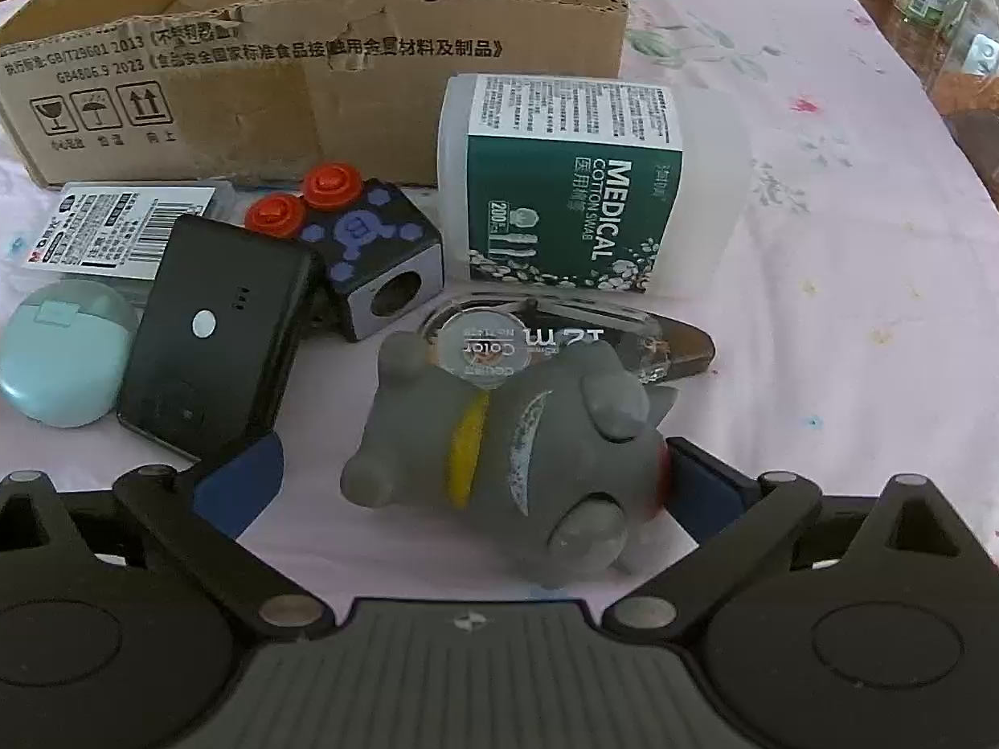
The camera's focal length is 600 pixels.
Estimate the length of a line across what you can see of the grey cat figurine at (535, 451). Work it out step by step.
Actual size ≈ 6.2 cm
Endpoints: (373, 401), (665, 491)
Size in the image = √((665 - 373)² + (491 - 401)²) = 306 px
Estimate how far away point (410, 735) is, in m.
0.039
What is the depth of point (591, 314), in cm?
17.3
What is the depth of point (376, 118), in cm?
18.6
